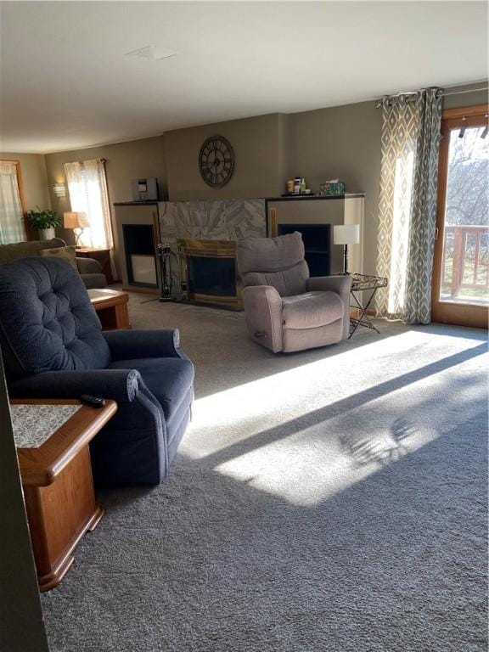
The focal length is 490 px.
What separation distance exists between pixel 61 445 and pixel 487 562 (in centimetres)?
164

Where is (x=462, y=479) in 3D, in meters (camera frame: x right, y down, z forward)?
(1.06, 0.75, 2.41)

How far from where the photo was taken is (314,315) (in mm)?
4312

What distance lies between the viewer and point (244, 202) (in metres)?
6.07

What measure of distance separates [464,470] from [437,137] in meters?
3.52

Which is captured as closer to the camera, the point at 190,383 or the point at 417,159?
the point at 190,383

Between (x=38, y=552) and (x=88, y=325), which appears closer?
(x=38, y=552)

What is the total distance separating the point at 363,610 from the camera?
1657 millimetres

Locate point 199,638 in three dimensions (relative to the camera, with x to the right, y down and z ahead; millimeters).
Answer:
(-146, 1002, 1578)

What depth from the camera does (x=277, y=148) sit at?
580cm

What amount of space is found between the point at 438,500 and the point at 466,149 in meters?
3.77

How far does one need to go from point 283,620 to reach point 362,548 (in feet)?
1.57

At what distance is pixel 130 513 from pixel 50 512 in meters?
0.46

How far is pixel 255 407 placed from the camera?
3318 millimetres

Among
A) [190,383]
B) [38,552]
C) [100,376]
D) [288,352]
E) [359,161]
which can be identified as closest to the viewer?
[38,552]

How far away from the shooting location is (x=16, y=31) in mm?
2709

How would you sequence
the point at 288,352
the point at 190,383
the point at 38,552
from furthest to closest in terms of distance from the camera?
the point at 288,352, the point at 190,383, the point at 38,552

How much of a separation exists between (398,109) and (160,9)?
325 centimetres

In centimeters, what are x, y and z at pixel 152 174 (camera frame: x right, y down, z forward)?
(-143, -235, 765)

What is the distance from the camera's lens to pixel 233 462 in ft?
8.64

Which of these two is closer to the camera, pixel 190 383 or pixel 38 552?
pixel 38 552

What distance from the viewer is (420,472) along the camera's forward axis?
2.48 metres

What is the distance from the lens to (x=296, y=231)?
571cm
